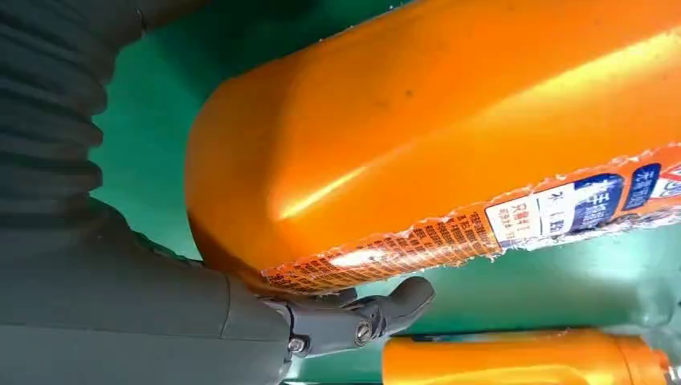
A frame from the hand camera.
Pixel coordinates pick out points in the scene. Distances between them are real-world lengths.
<question>Distance between the spot at pixel 572,369 and the spot at pixel 542,339 please
Round it. Spell it out.</question>
<answer>Four centimetres.</answer>
<question>Depth reading at the spot at pixel 647,364? Round it. Spell it out.</question>
<answer>Thirty-seven centimetres.</answer>
<question>How far off is the spot at pixel 567,369 from the spot at pixel 516,350? Round it. Spell it out.</question>
<answer>Five centimetres.</answer>
<question>Next, the distance between the spot at pixel 647,364 and the spot at pixel 400,358. Round it. Spell it out.</question>
<answer>Twenty-six centimetres.</answer>
<question>How far does the spot at pixel 542,339 lie from the point of view of this shot? Round it. Spell it out.</question>
<answer>Forty centimetres.</answer>
<question>Depth estimate for the spot at pixel 567,369, please. Round it. Spell it out.</question>
<answer>Thirty-eight centimetres.</answer>
<question>Depth of the spot at pixel 400,358 from the viewer? Round it. Spell it out.</question>
<answer>Forty-two centimetres.</answer>
<question>Is the spot at pixel 572,369 nearer than 60 centimetres to the camera or not?</question>
<answer>Yep.</answer>
